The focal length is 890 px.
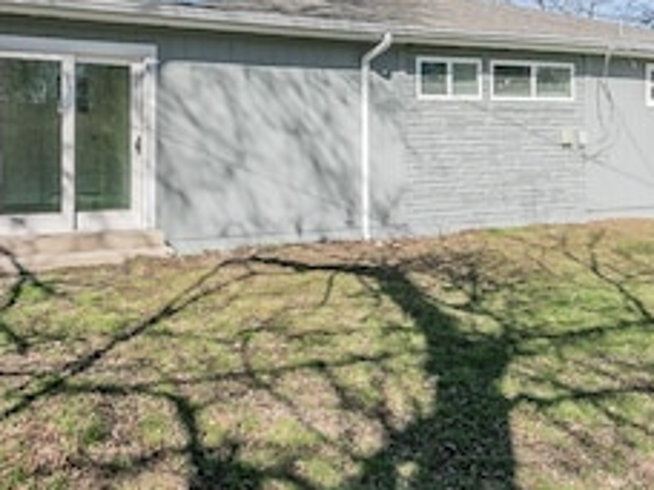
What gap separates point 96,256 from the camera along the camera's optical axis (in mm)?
8433

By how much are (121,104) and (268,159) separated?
187cm

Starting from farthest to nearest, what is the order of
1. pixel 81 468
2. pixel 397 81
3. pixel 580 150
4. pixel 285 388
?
1. pixel 580 150
2. pixel 397 81
3. pixel 285 388
4. pixel 81 468

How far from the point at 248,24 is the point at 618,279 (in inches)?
177

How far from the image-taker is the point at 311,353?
5583mm

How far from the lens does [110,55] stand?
868 cm

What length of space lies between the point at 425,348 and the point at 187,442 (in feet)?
7.07

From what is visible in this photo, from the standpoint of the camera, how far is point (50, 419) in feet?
14.1

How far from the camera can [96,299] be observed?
275 inches

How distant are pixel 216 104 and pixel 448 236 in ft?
11.7

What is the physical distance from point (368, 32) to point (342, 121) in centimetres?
110

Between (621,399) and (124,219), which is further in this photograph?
(124,219)

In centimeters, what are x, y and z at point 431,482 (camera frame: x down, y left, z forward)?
(94, -40, 377)

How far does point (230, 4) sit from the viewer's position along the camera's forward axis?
10726mm

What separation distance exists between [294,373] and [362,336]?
999 mm

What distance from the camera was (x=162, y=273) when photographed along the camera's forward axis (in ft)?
26.7

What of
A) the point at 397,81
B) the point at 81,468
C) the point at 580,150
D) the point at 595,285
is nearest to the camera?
the point at 81,468

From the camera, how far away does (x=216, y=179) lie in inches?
379

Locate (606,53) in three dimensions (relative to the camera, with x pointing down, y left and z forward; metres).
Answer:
(-2.76, -3.91, 12.72)

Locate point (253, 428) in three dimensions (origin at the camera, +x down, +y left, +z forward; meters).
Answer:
(0.84, 0.36, 4.25)

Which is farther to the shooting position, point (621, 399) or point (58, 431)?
point (621, 399)

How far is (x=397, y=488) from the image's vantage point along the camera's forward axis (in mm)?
3703

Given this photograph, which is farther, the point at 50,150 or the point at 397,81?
the point at 397,81
